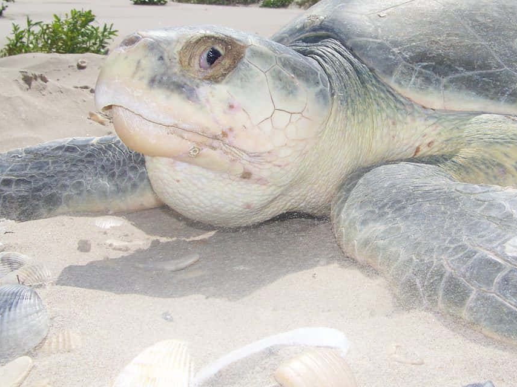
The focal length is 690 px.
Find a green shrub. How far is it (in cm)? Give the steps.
Pixel: (60, 35)
Opposite edges: (7, 40), (115, 31)
Apparent span = √((115 − 7)² + (40 − 31)²) = 108 px
True span ≈ 40.0 cm
Depth = focal length × true span ÷ apparent span = 690 × 40.0 ÷ 108 = 255.6 cm
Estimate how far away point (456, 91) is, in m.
1.219
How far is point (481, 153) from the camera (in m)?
1.189
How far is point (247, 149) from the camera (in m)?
1.009
